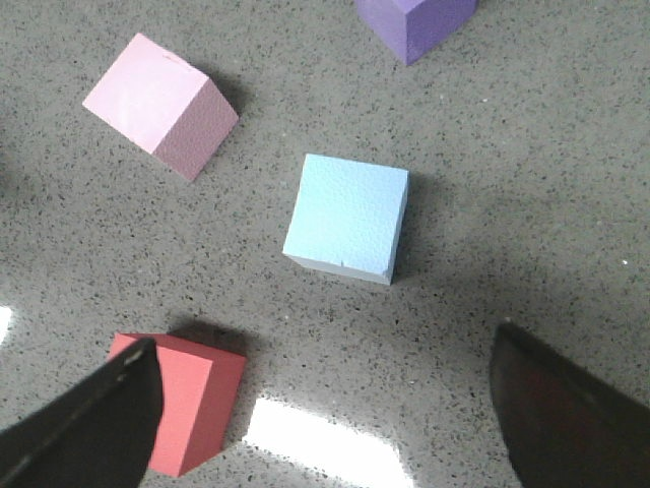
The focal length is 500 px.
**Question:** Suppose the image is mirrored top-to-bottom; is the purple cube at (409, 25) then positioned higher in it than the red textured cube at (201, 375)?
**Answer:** No.

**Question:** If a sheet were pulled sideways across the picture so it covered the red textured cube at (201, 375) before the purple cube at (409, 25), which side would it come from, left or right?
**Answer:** Left.

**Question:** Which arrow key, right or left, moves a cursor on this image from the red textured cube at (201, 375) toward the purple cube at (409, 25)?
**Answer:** Right.

